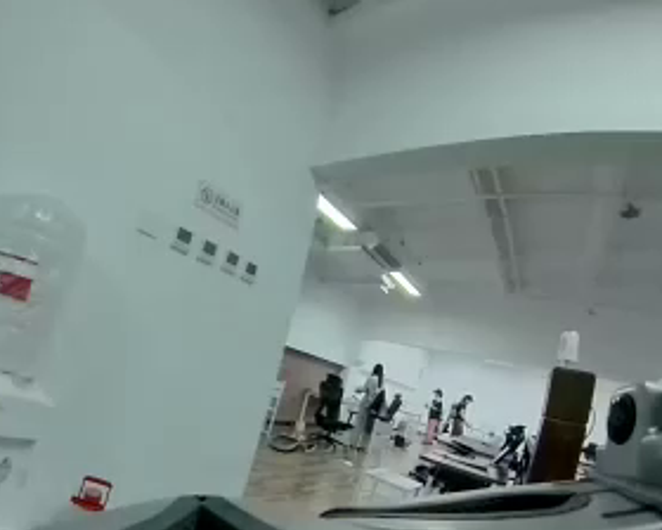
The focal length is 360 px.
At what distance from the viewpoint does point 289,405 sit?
4.494 m

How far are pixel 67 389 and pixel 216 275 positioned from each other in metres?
0.727

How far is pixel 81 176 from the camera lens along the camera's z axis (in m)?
0.913

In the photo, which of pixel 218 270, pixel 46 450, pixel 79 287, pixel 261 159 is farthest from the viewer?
pixel 261 159

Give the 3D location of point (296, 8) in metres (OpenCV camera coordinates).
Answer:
(-0.099, -1.497, 1.954)

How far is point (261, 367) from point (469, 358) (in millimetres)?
4773

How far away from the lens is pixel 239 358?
149.7 cm

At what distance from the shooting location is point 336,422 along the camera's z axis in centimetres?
473.3

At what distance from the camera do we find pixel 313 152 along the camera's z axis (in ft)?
6.494

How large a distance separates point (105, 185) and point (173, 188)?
0.896 ft

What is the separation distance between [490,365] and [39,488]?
19.209 feet

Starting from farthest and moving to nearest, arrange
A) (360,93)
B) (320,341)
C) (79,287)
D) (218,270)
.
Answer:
(320,341) → (360,93) → (218,270) → (79,287)

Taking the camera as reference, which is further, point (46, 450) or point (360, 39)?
point (360, 39)

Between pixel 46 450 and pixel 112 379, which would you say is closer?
pixel 46 450

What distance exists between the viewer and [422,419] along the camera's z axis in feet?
16.600

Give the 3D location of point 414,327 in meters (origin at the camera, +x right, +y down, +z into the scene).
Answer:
(1.354, 0.965, 5.889)

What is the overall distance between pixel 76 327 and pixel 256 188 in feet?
3.261

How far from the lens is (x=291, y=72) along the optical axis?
186.0 centimetres

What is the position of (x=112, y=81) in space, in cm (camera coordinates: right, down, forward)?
(-67.4, -65.6, 100.5)

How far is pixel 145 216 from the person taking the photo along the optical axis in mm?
1111

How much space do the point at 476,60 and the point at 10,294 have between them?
2083 mm

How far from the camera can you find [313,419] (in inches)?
185.44

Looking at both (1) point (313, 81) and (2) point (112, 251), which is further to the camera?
(1) point (313, 81)
